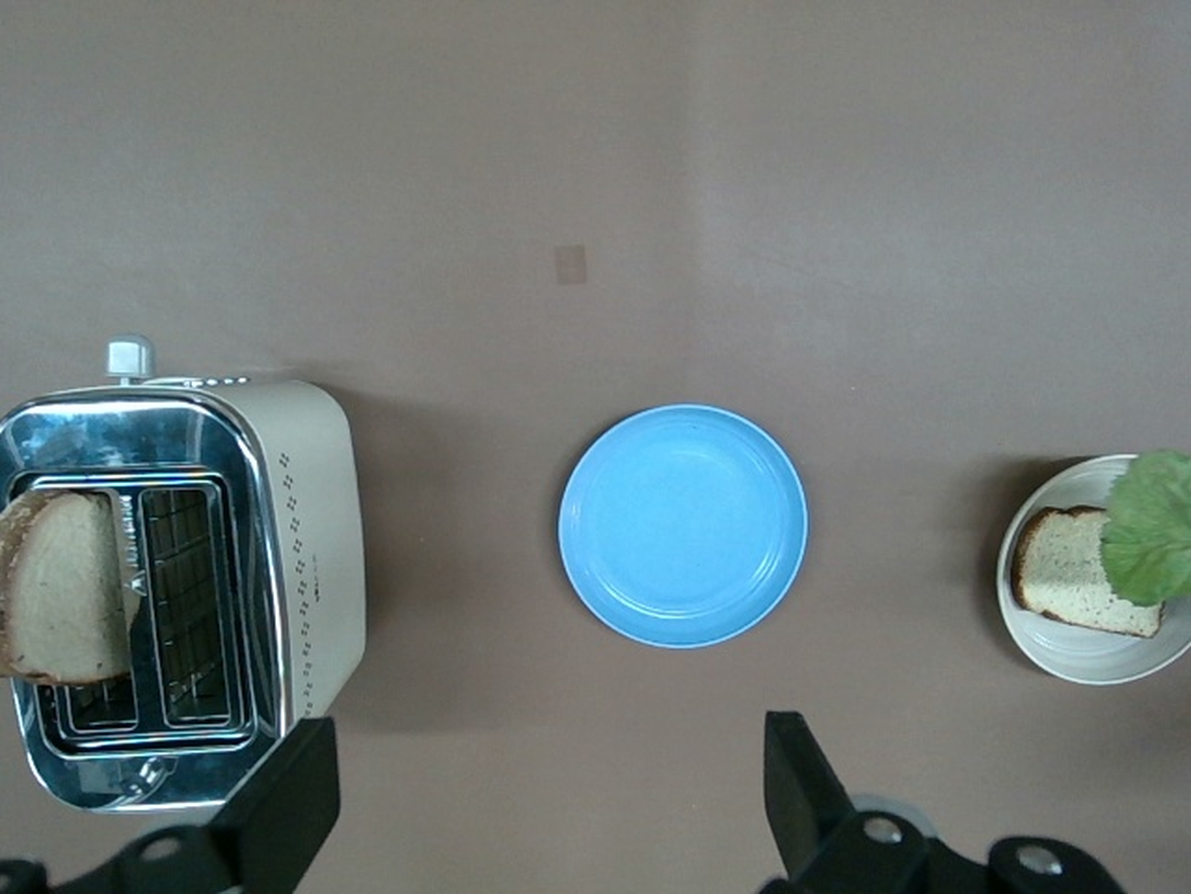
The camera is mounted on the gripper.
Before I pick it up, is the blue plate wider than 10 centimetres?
yep
